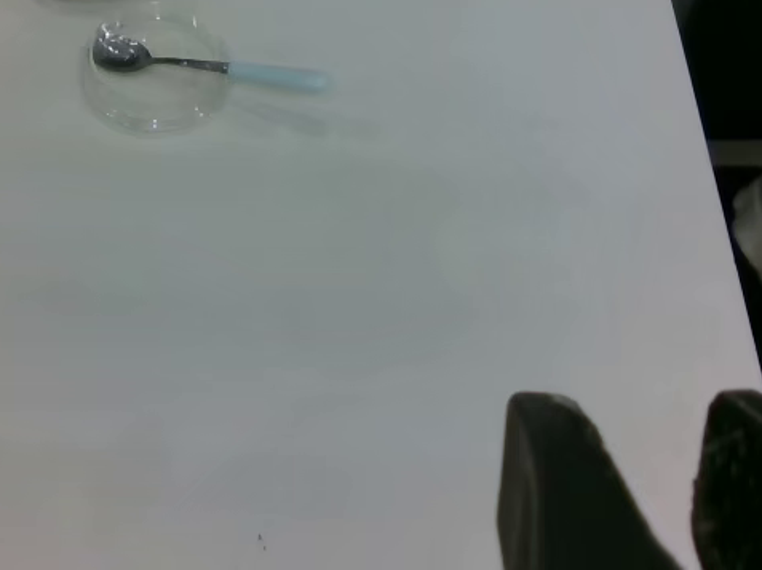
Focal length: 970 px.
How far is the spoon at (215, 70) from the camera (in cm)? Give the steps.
Physical size ≈ 13.1 cm
Endpoints: (90, 43), (310, 92)
Size in the image = sqrt((310 - 90)^2 + (92 - 43)^2) = 225 px
Depth = focal length * physical size / size in the image = 970 * 13.1 / 225 = 56.5 cm
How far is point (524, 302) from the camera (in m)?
0.501
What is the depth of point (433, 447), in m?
0.461
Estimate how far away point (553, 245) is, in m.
0.519
